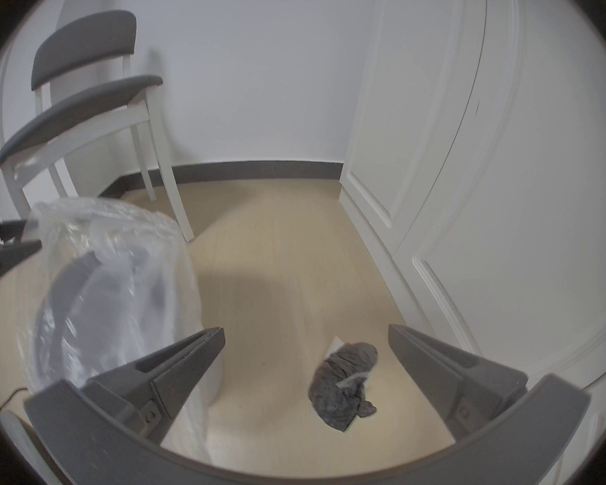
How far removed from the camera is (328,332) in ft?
1.163

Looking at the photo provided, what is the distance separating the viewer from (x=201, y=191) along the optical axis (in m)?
0.697

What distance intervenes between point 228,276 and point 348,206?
48.9 cm

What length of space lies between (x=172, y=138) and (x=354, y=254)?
867mm

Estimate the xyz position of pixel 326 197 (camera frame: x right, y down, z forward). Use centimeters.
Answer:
(10.2, -19.4, 75.2)

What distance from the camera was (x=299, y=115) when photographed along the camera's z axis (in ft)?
2.100

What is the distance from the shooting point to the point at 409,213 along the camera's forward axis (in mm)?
340

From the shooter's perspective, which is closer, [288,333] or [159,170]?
[288,333]

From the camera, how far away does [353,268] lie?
1.602 ft

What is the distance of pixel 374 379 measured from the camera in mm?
286

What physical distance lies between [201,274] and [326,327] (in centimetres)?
33.5

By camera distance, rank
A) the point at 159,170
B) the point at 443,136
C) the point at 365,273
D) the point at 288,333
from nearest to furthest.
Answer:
the point at 443,136
the point at 288,333
the point at 365,273
the point at 159,170

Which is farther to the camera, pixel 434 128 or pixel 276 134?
pixel 276 134

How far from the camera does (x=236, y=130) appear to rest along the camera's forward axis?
25.03 inches

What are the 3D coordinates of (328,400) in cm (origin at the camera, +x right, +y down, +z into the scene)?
(2.9, 17.8, 15.7)

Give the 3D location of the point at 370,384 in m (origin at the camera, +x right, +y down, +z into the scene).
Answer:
(0.133, 0.279, 0.279)

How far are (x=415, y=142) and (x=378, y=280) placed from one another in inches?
13.95

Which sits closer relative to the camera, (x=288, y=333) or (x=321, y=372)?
(x=321, y=372)

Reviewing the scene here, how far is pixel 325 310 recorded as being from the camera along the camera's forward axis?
1.283ft

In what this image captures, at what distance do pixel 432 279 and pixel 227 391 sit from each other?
0.435 meters

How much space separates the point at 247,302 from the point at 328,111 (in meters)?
0.778

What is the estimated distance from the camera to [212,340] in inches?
2.97

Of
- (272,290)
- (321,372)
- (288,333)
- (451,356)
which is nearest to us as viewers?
(451,356)
